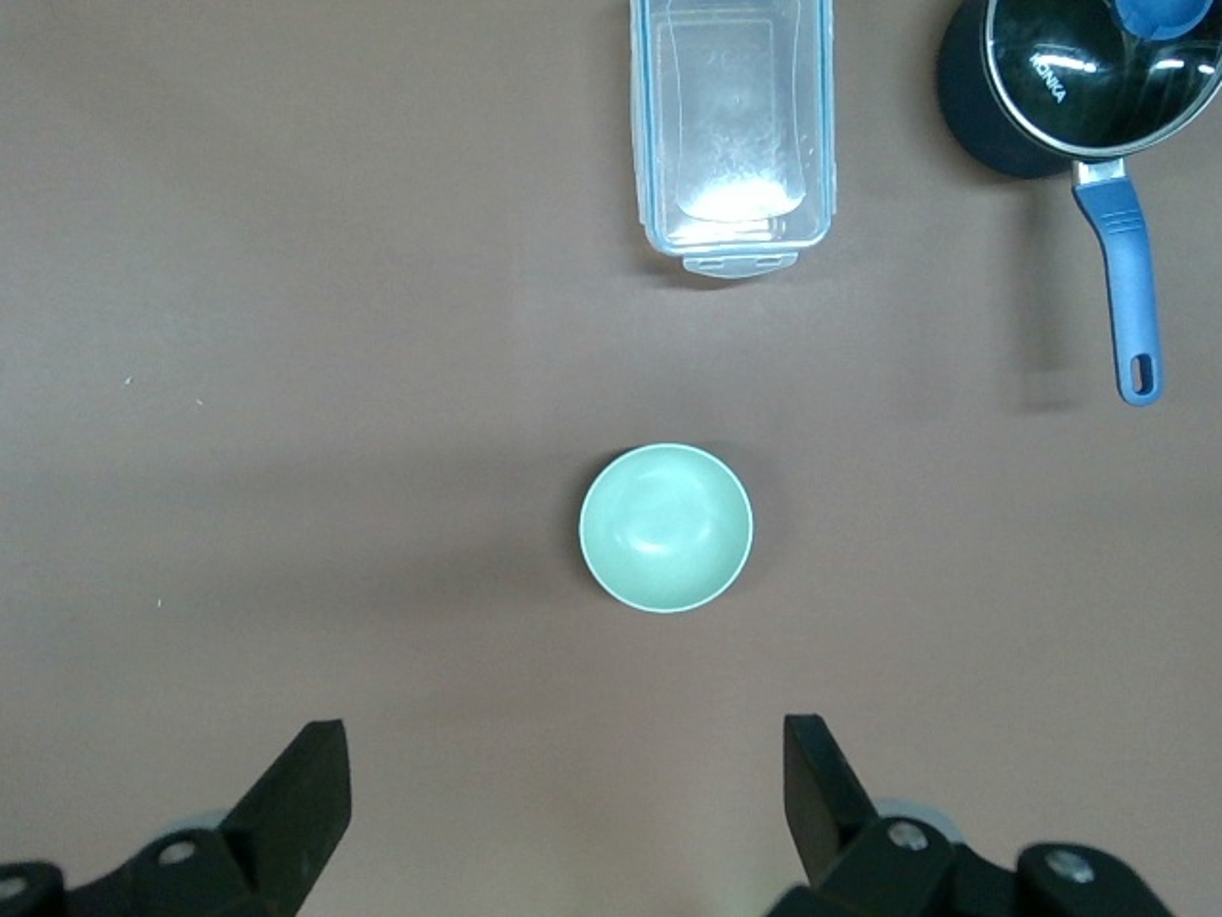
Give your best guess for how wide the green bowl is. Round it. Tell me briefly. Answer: Around 14 cm, I'd say.
